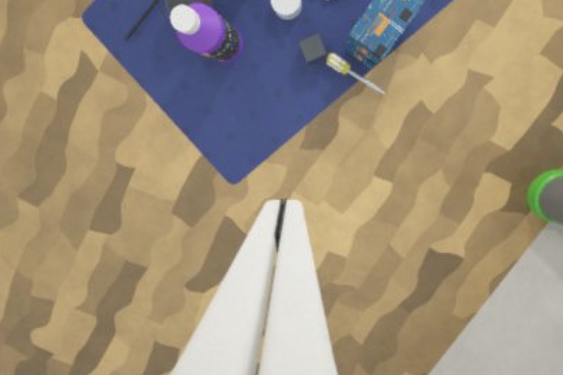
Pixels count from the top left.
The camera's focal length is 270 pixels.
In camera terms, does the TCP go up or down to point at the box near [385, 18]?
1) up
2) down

1

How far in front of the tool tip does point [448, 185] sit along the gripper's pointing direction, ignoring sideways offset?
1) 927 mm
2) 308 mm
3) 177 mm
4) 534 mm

2

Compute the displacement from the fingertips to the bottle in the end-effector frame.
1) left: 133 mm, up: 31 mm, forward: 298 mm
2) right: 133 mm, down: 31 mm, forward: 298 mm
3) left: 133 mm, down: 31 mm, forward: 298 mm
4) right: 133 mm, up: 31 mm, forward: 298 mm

1

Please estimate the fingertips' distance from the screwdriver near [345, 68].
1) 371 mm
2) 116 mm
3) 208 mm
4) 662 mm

1

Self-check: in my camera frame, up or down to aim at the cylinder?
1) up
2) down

1

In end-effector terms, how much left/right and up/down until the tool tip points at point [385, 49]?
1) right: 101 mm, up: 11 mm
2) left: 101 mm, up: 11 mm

1

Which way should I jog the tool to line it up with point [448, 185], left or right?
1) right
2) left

1

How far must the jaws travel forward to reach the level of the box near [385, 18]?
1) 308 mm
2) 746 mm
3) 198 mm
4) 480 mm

1

